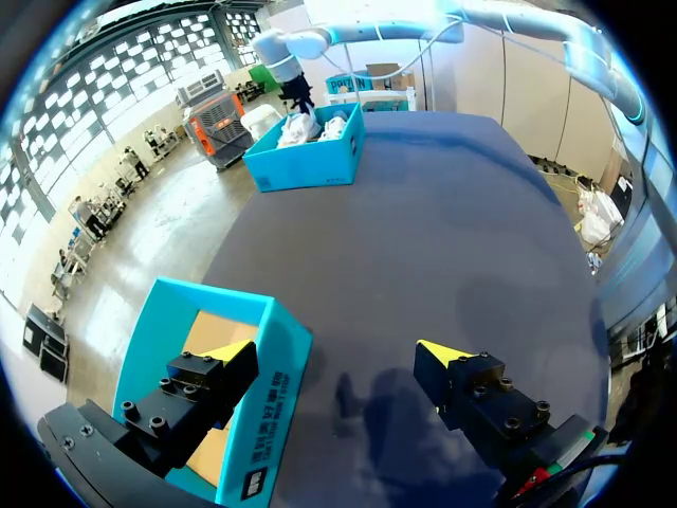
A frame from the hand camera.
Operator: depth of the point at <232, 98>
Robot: 2.296 metres
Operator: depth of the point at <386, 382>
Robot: 0.290 metres
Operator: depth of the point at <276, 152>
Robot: 0.534 metres
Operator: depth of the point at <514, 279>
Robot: 0.324 metres
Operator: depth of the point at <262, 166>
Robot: 0.580 metres
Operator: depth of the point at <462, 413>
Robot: 0.054 metres
